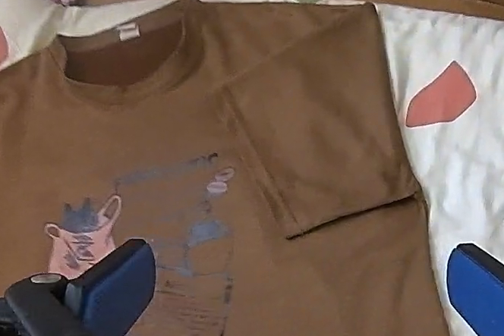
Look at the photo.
Question: Width of the sleeve seen at x=310, y=118 greater than 300 mm?
Answer: no

Question: what is distance of the brown T-shirt seen at x=234, y=135 to the camera
Use millimetres.
Answer: 564 mm

Question: Distance from the sleeve seen at x=310, y=118 to the brown T-shirt seen at x=234, y=135 (millimetres)?
Answer: 78 mm

